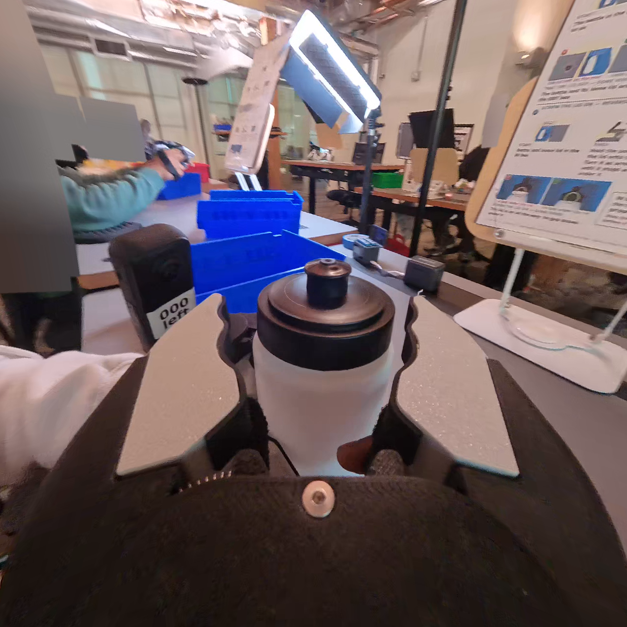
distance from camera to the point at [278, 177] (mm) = 4806
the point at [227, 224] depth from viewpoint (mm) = 765
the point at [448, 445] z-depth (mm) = 63
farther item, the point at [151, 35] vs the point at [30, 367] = point at [151, 35]
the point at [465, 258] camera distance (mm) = 2447
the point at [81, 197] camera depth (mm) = 700
